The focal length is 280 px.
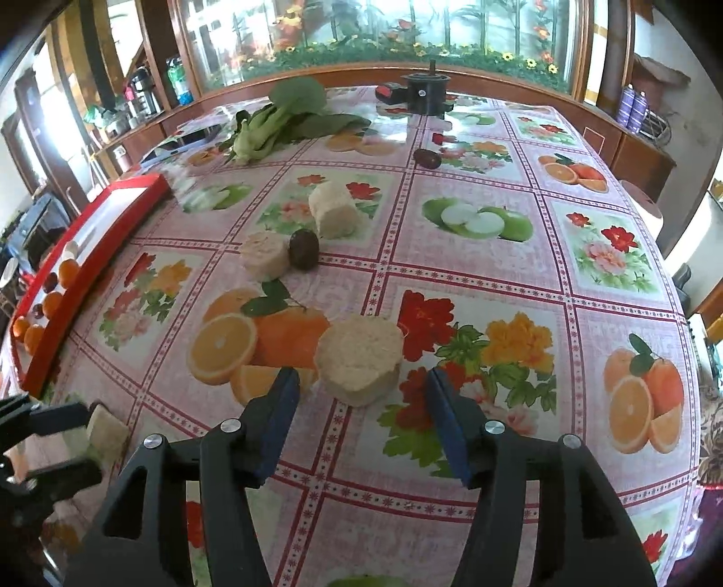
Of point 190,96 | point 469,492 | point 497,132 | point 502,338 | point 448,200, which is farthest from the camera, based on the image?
point 190,96

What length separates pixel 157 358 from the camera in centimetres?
14.0

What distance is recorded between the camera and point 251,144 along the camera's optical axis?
0.814 ft

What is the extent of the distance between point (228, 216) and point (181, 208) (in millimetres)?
82

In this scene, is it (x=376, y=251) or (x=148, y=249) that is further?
(x=148, y=249)

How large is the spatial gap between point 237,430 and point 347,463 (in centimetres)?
5.6

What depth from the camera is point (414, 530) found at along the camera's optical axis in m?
0.085

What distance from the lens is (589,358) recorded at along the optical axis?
114 mm

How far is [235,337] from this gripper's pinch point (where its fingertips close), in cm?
7.5

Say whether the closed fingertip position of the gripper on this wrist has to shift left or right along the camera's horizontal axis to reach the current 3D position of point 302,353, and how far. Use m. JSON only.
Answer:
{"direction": "left", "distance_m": 0.030}

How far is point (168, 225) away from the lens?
0.221m

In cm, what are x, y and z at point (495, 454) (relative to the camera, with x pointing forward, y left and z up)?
(6.1, -3.8, -4.3)

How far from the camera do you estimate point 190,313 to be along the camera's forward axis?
6.22 inches

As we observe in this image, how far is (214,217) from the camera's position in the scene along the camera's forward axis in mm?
214

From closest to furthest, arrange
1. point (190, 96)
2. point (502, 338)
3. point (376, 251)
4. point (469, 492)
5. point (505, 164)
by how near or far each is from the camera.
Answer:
1. point (469, 492)
2. point (502, 338)
3. point (376, 251)
4. point (505, 164)
5. point (190, 96)

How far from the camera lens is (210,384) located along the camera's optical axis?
0.130m

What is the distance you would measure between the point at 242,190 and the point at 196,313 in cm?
13.5

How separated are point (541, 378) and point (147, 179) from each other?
1.423ft

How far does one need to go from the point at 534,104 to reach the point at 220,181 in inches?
47.21

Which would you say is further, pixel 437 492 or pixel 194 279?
pixel 194 279

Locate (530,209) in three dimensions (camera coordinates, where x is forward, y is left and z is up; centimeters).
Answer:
(18.6, -13.9, 7.4)

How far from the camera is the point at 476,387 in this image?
119mm

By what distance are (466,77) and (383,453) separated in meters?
1.202

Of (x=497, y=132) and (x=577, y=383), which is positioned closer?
(x=577, y=383)

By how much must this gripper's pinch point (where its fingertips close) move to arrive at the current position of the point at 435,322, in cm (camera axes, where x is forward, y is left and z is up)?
(1.2, -3.9, 2.5)

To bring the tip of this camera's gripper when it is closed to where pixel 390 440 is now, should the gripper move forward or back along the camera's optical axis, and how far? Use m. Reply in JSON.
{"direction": "back", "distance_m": 0.019}

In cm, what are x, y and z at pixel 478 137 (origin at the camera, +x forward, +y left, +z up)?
(27.2, -14.4, 19.9)
